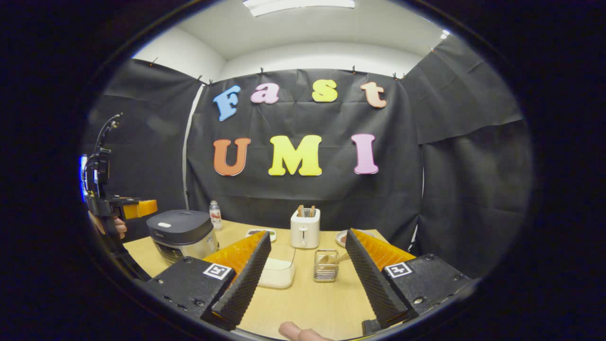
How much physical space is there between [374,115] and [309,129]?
0.503m

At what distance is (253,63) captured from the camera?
976 millimetres

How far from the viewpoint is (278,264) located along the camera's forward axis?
1.485ft

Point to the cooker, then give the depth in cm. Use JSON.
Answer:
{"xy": [182, 232], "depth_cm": 28.0}

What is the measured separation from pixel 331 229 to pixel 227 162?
873 millimetres

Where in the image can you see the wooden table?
(312,298)

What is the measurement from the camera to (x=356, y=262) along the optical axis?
103 millimetres

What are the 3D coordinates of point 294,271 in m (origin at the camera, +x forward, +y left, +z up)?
(0.403, 0.033, -0.365)

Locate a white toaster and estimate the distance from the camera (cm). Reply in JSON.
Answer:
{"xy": [306, 227], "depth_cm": 58.9}

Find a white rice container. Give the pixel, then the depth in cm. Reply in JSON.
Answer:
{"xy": [279, 272], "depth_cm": 33.4}

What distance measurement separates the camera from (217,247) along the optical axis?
1.418ft

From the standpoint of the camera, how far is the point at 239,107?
3.180 ft

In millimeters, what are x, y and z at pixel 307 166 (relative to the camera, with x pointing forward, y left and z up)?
(973, -14, 57)

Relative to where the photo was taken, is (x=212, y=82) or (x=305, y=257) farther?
(x=212, y=82)

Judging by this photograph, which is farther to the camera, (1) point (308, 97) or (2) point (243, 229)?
(1) point (308, 97)

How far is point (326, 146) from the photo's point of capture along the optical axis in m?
0.975

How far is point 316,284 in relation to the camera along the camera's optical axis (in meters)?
0.344

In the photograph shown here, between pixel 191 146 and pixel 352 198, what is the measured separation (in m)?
1.217

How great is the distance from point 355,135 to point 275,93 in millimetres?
707

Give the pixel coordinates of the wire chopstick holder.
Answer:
(325, 268)

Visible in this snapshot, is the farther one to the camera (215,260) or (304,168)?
(304,168)

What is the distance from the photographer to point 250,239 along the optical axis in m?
0.122
